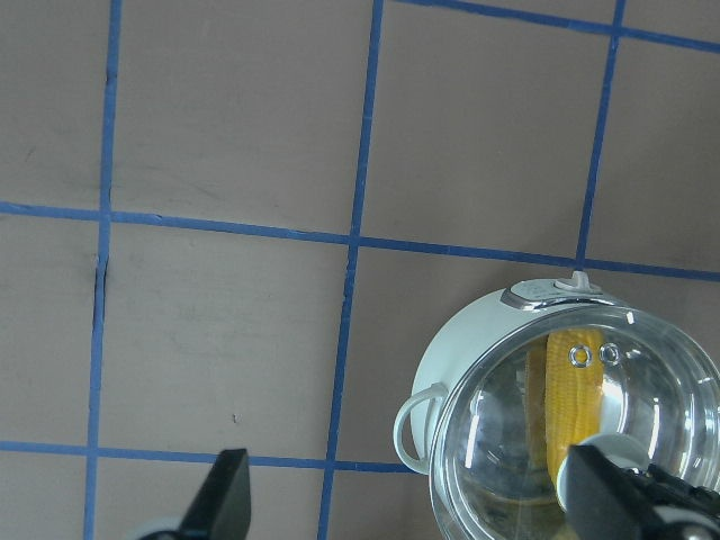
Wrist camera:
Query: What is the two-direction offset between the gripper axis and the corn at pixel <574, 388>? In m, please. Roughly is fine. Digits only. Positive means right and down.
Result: (0.18, 0.08)
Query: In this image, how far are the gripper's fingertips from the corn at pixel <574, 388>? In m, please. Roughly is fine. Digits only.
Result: 0.36
